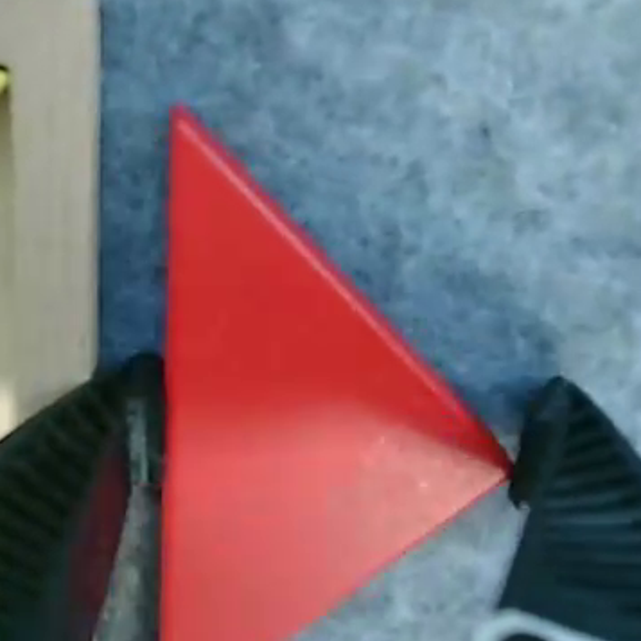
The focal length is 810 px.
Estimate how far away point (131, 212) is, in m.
0.110
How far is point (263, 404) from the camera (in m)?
0.109
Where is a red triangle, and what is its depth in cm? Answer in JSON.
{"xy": [320, 451], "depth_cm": 11.0}
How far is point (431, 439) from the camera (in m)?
0.109
